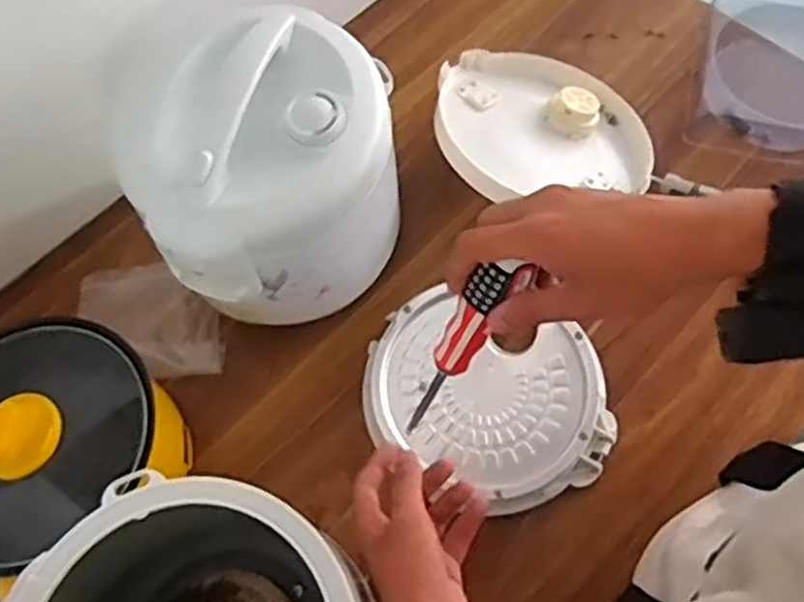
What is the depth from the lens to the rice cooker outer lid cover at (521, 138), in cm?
72.2
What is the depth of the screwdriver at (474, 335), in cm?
47.6
